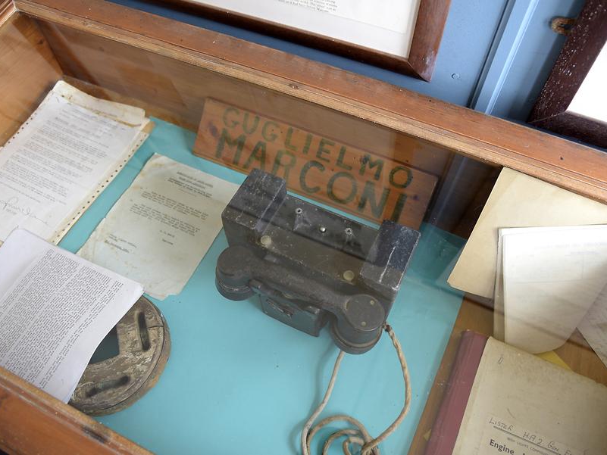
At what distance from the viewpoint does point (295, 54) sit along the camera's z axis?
1015 millimetres

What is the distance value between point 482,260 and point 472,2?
47 centimetres

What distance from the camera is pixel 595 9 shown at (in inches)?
28.7

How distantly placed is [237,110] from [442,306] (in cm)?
64

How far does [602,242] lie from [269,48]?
73 centimetres

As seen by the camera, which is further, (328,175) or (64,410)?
(328,175)

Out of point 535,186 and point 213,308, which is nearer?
point 535,186

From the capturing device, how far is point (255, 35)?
1119mm

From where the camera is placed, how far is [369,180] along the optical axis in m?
1.02

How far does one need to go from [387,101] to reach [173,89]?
0.59m

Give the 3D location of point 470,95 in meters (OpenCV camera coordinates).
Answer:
(0.35, -0.28, 0.97)

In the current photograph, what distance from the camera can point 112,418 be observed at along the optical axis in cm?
88

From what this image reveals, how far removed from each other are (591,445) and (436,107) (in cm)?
66

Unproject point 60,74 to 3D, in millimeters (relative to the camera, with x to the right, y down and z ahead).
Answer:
(-701, -441, 1327)

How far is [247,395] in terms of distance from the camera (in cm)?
93

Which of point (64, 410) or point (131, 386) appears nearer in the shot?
point (64, 410)

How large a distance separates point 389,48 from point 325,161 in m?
0.27

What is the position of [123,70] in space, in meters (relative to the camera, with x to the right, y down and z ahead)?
(-0.46, -0.41, 1.19)

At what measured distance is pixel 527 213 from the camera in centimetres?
82

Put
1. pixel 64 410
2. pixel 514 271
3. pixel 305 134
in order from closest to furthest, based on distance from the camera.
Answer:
pixel 64 410
pixel 514 271
pixel 305 134

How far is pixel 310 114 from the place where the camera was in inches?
38.4

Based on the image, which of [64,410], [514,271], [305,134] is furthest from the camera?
[305,134]

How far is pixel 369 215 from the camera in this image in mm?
1048
